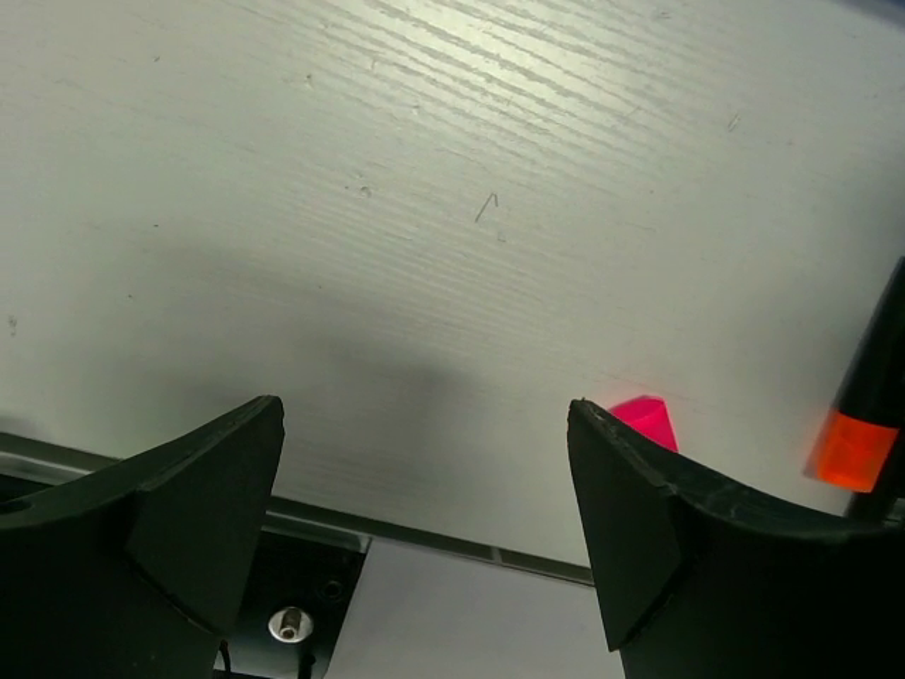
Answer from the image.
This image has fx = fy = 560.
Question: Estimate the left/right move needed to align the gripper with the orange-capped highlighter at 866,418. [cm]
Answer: 19.0 cm to the right.

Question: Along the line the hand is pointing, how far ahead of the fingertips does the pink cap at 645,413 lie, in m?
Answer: 0.044 m.

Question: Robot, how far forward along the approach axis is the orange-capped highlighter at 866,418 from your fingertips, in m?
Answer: 0.047 m.

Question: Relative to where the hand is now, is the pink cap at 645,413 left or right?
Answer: Right.

